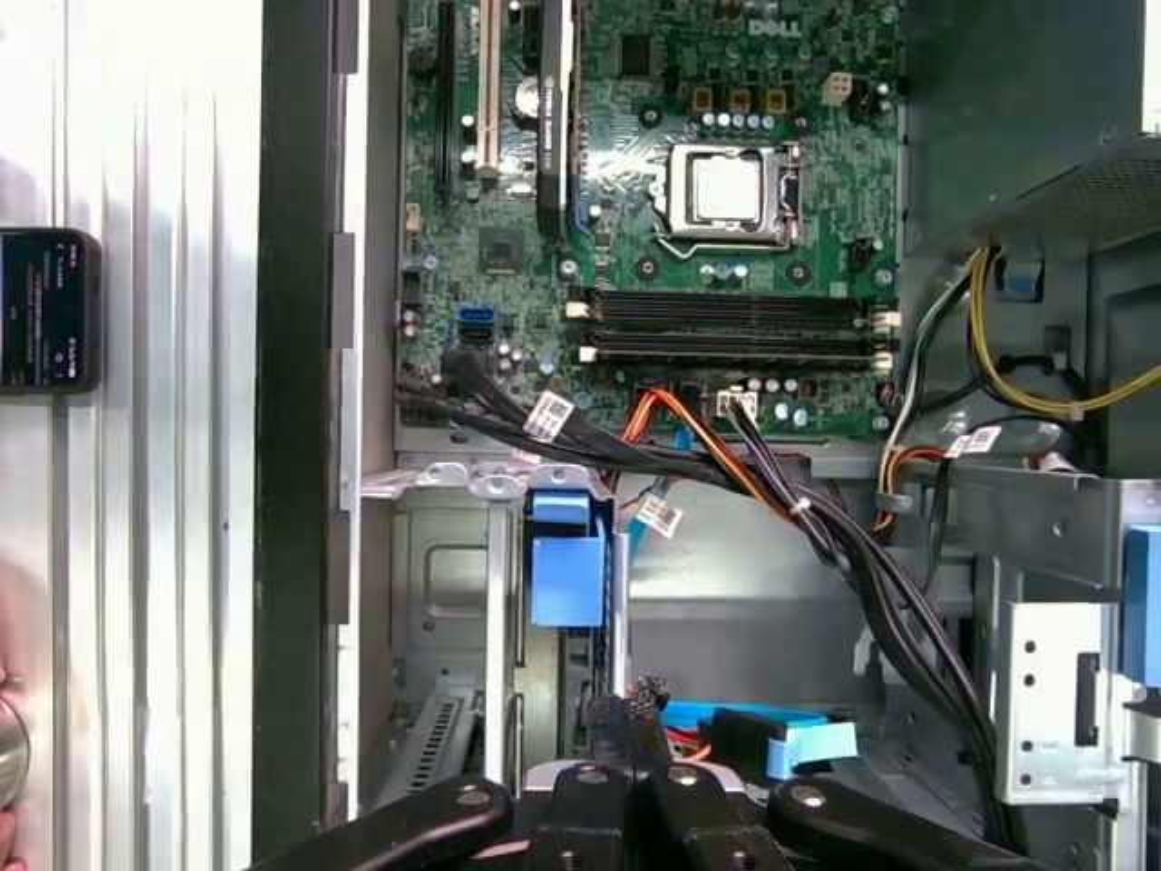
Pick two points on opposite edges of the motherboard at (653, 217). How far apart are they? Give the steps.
Real size ≈ 24.5 cm
Opposite edges: (404, 215), (897, 219)
Size in pixels = sqrt((897 - 404)^2 + (219 - 215)^2) = 493 px
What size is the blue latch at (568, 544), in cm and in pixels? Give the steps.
Real size ≈ 4.0 cm
Opposite edges: (568, 492), (568, 626)
Size in pixels = 626 - 492 = 134 px
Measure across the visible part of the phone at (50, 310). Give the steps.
Real size ≈ 7.9 cm
Opposite edges: (50, 229), (50, 392)
Size in pixels = 392 - 229 = 163 px
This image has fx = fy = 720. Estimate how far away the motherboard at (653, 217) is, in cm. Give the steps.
Depth = focal length * real size / size in pixels = 720 * 24.5 / 493 = 35.8 cm
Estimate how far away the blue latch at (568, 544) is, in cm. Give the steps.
Depth = focal length * real size / size in pixels = 720 * 4.0 / 134 = 21.5 cm
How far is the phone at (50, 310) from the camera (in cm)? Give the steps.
Depth = focal length * real size / size in pixels = 720 * 7.9 / 163 = 34.9 cm
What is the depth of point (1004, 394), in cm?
32.8
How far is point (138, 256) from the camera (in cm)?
36.0
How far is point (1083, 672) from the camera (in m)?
0.214
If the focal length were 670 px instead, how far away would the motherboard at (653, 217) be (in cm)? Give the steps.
Depth = focal length * real size / size in pixels = 670 * 24.5 / 493 = 33.3 cm
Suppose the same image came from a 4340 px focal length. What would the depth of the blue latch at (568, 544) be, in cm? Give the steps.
Depth = focal length * real size / size in pixels = 4340 * 4.0 / 134 = 129.6 cm
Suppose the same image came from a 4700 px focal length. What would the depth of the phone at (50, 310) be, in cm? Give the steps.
Depth = focal length * real size / size in pixels = 4700 * 7.9 / 163 = 227.8 cm
